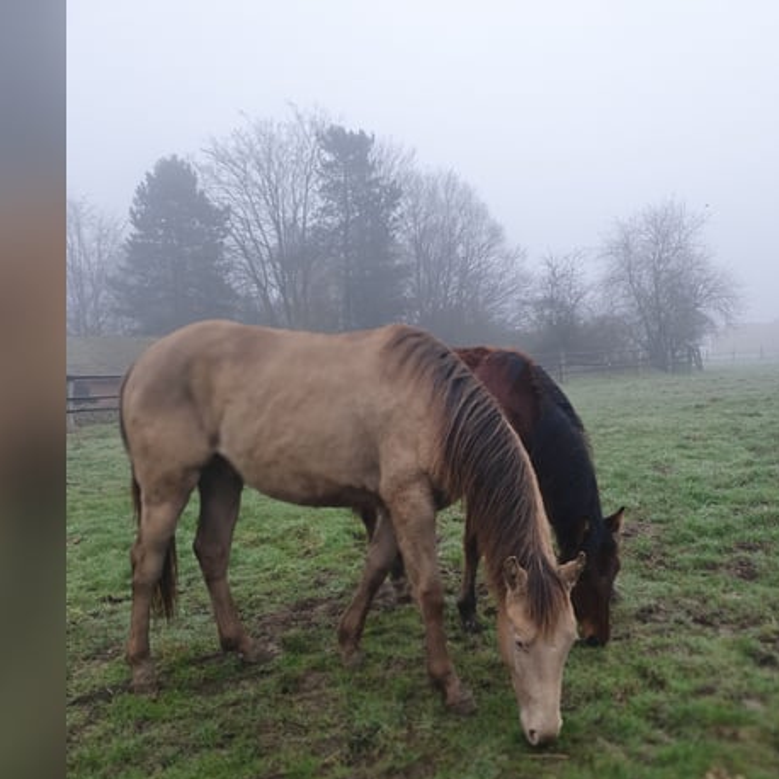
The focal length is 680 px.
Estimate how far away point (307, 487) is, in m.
2.61
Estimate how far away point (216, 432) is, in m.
2.66
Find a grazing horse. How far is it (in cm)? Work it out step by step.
Location: (342, 460)
Endpoints: (125, 381), (570, 589)
Size in the image = √((570 - 125)² + (589 - 381)²) = 491 px
Real size ≈ 185.0 cm
Depth = focal length · real size / size in the image = 680 · 185.0 / 491 = 256.2 cm
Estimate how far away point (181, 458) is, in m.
2.64
